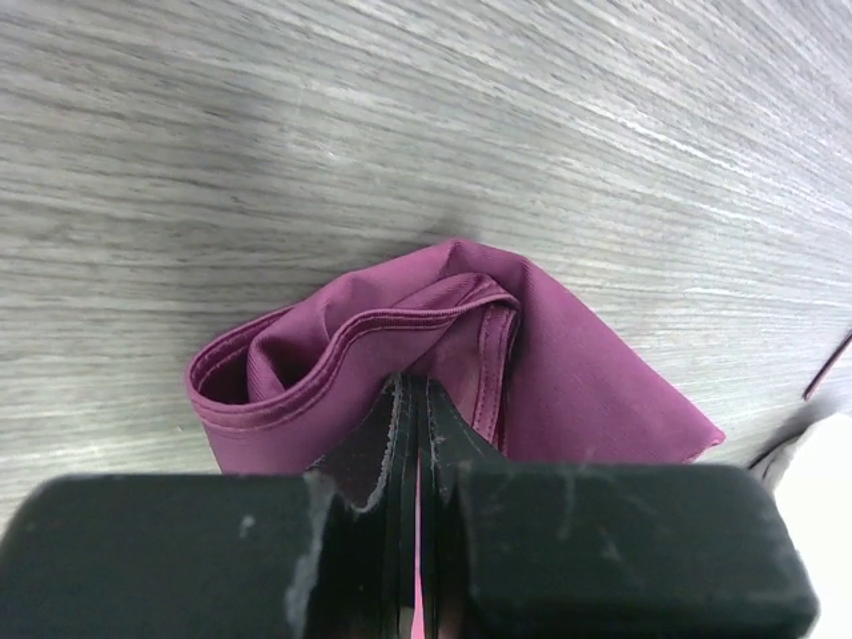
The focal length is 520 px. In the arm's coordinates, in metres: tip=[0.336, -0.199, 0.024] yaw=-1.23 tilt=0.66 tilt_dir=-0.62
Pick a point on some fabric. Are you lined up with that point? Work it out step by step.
Fabric: at (459, 312)
Spot straight below the gripper: (396, 368)
Gap right in the image ≈ 0.009 m
Gap up in the image ≈ 0.025 m
Image right, in the arm's axes = (cos(yaw), sin(yaw)) = (cos(-1.23), sin(-1.23)) = (0.334, -0.942)
Image up, in the arm's axes = (-sin(yaw), cos(yaw)) = (0.942, 0.334)
Move = gap right * image right + gap up * image up = 0.009 * (0.334, -0.942) + 0.025 * (0.942, 0.334) = (0.027, 0.000) m
Target = tip + move = (0.336, -0.199) + (0.027, 0.000) = (0.363, -0.199) m
Length of the move = sqrt(0.027^2 + 0.000^2) = 0.027 m
Lined up (within 0.02 m)? 0.027 >= 0.02, so no
